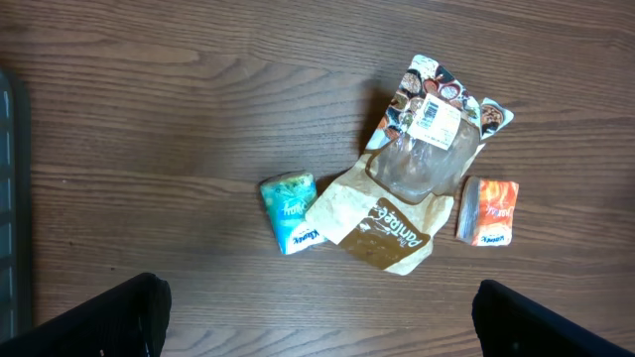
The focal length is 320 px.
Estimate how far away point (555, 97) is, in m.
0.385
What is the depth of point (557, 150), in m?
0.393
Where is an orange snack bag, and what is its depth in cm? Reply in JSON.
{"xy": [488, 204], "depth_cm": 34.9}
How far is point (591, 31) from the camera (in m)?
0.385
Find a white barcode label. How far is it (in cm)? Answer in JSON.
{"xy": [433, 128], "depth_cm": 29.6}
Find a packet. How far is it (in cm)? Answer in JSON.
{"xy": [378, 214], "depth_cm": 30.5}
